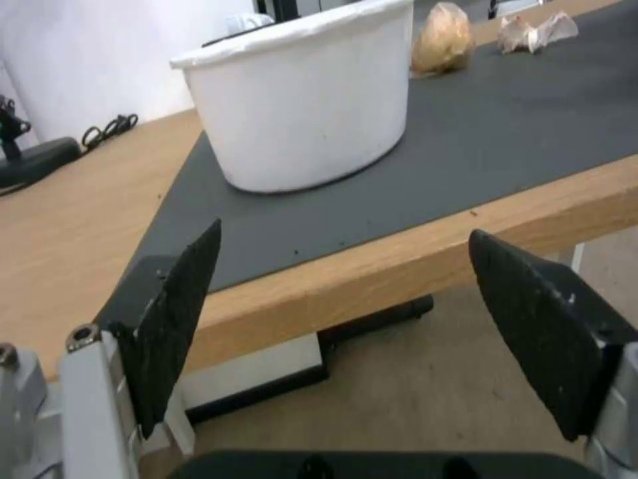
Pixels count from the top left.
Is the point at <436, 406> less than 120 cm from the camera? Yes.
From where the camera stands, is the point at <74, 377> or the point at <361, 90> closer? The point at <74, 377>.
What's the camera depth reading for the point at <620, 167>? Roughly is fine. 20 cm.
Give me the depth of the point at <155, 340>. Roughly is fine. 8 cm.
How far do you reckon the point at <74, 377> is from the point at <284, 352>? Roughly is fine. 106 cm.
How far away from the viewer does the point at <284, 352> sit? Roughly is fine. 109 cm.
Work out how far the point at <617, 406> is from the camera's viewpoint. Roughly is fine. 7 cm.
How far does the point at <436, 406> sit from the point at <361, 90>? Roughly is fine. 92 cm.
